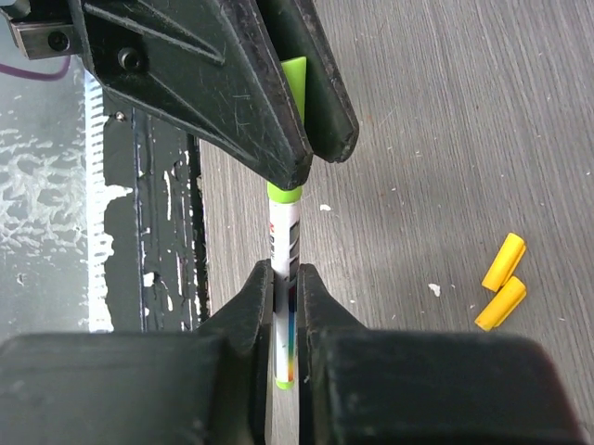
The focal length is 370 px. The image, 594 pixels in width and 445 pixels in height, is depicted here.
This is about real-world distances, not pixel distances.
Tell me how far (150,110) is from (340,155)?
61mm

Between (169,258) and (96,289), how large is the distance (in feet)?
0.294

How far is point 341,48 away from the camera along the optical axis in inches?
12.66

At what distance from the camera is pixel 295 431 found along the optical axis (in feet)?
0.950

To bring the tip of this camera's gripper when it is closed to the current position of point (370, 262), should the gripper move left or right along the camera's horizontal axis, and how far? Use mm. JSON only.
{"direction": "right", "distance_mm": 65}

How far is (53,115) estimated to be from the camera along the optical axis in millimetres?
419

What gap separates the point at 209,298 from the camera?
0.330 meters

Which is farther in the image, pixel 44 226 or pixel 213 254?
pixel 44 226

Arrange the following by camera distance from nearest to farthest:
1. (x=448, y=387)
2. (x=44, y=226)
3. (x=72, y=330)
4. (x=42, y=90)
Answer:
1. (x=448, y=387)
2. (x=72, y=330)
3. (x=44, y=226)
4. (x=42, y=90)

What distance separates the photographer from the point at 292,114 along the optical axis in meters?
0.089

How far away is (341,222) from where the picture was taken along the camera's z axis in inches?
11.86

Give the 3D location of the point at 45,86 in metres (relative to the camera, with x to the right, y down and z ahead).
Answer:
(-0.294, -0.167, 0.429)

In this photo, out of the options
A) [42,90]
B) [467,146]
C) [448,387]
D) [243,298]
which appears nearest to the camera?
[448,387]

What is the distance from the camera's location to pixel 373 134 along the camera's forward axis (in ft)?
0.993

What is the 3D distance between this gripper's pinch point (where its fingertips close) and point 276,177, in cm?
6.1

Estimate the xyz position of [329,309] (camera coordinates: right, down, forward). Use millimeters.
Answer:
(10, 21, 94)

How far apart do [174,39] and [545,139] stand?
272 mm

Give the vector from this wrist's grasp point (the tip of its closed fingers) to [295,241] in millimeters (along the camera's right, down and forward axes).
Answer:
(3, -13, -23)

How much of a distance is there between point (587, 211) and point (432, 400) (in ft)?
0.957

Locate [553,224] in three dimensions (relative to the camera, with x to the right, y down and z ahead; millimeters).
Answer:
(184, -1, 254)

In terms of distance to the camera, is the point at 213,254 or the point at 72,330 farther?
the point at 72,330

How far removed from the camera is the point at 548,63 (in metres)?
0.269

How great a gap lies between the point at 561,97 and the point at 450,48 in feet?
0.295

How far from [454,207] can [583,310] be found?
0.107 m

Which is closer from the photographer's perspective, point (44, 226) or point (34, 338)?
point (34, 338)

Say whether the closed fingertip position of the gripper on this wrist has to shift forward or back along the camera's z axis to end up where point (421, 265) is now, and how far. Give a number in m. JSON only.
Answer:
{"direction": "forward", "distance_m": 0.128}

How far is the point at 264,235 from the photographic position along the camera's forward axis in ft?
1.053
